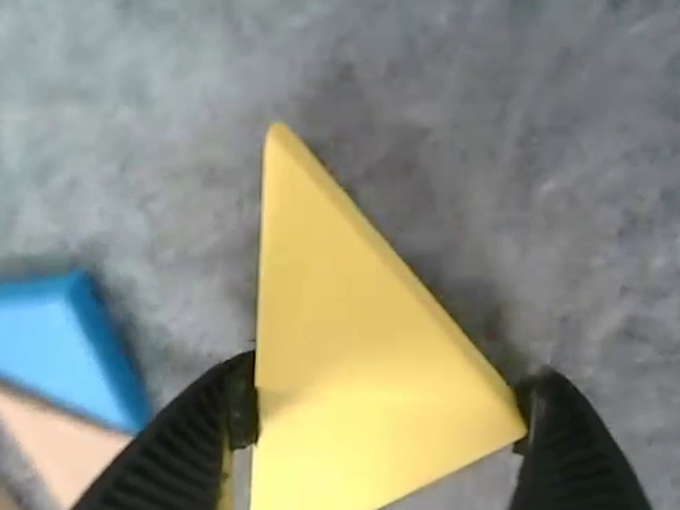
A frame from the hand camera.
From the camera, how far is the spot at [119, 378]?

Depth: 4.7 inches.

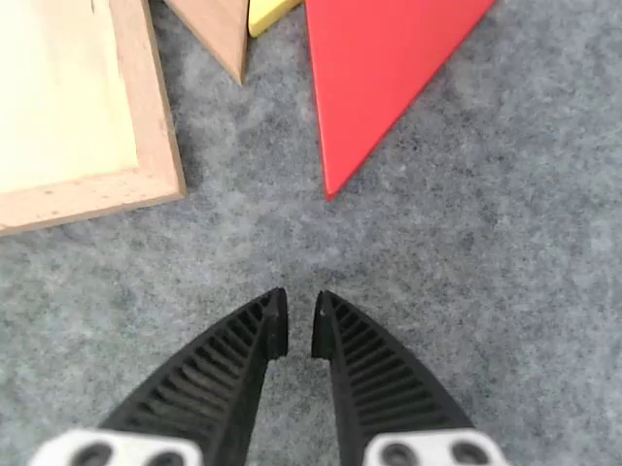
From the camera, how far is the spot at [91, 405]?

Depth: 5.1 inches.

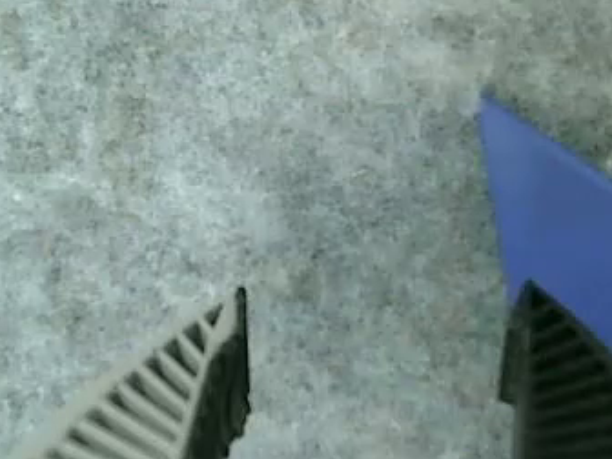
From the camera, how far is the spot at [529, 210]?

Depth: 5.4 inches.

